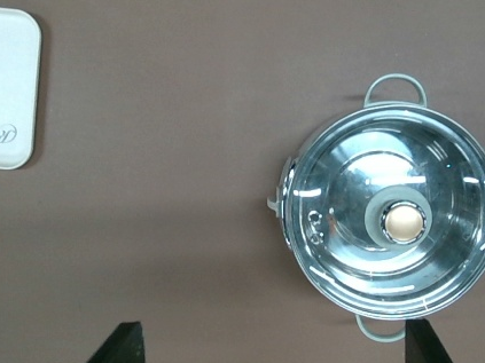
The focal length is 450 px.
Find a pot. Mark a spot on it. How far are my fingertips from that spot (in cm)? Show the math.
Where the fingertips would meet: pixel (275, 328), depth ≈ 16.4 cm
Pot: pixel (386, 204), depth ≈ 44.8 cm
Forward = object depth - fingertip depth = 44.8 - 16.4 = 28.4 cm
Right of the fingertips ≈ 9.4 cm
Down from the fingertips ≈ -2.2 cm
Straight-line distance = sqrt(forward^2 + right^2 + down^2) = sqrt(28.4^2 + 9.4^2 + (-2.2)^2) = 30.0 cm
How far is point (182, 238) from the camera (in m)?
0.626
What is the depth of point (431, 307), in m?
0.498
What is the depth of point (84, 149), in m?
0.618
